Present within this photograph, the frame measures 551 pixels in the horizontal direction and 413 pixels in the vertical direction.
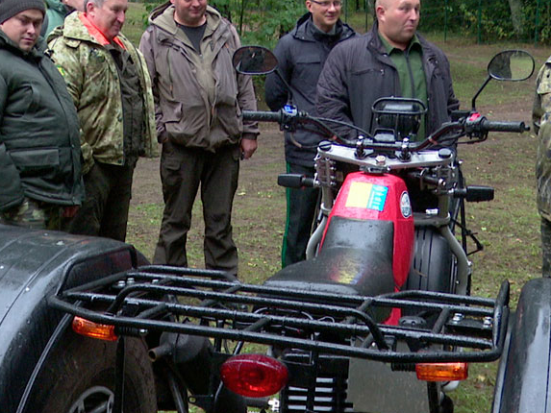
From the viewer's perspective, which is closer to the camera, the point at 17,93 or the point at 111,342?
the point at 111,342

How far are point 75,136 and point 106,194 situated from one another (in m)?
0.93

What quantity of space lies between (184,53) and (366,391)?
4.10 metres

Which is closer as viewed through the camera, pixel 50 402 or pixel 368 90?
pixel 50 402

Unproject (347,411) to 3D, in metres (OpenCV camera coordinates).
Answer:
(0.19, 0.53, 2.54)

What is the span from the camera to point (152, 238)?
799 cm

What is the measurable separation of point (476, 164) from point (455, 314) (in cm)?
1098

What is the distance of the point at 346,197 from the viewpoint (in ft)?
12.3

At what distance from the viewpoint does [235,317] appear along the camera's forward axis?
207 cm

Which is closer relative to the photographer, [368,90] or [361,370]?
[361,370]

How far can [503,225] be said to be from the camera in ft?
29.9

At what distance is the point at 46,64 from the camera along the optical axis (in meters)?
4.55

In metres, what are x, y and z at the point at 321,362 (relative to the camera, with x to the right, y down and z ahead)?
(0.11, 0.38, 2.38)

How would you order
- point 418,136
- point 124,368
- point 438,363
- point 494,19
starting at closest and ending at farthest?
1. point 438,363
2. point 124,368
3. point 418,136
4. point 494,19

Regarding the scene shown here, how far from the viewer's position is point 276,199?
10161 mm

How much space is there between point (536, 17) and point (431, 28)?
3.71m

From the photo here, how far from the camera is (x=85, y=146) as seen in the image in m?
5.24

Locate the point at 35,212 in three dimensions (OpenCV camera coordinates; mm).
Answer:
(-1123, 29, 4506)

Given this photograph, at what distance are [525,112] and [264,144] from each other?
5.69m

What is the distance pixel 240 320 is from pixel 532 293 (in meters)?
0.63

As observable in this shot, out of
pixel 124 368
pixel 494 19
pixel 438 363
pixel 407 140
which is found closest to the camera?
pixel 438 363

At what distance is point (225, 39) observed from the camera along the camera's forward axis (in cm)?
619

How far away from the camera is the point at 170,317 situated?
2.44 m
